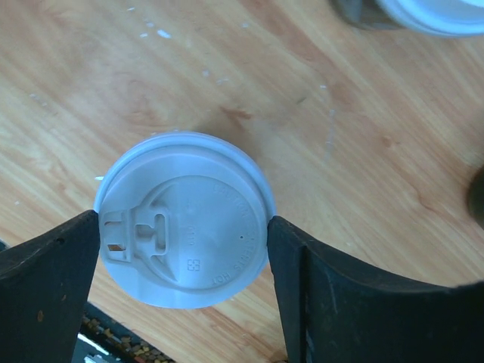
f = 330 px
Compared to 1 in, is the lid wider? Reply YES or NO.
YES
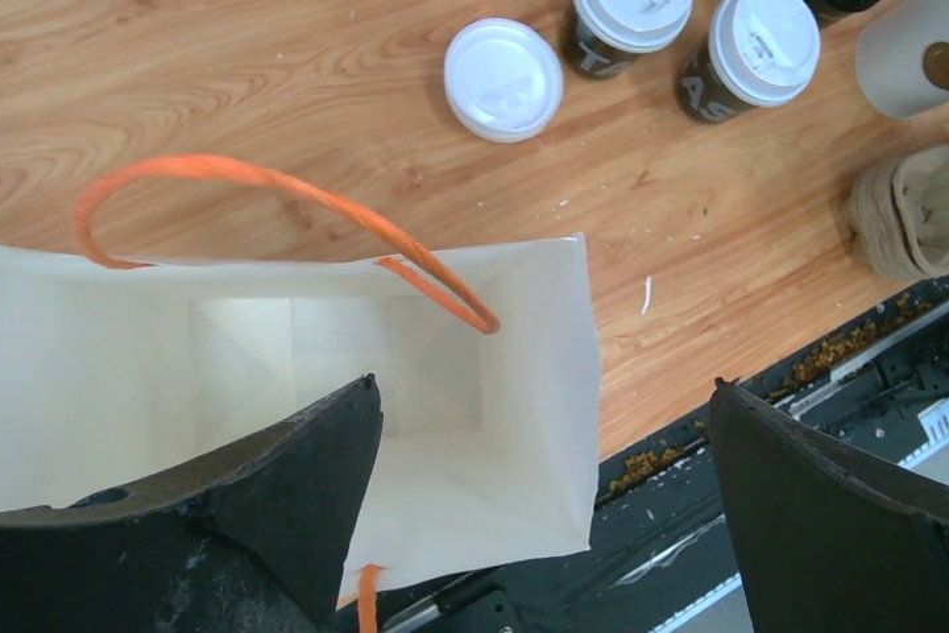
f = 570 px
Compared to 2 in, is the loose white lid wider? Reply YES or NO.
YES
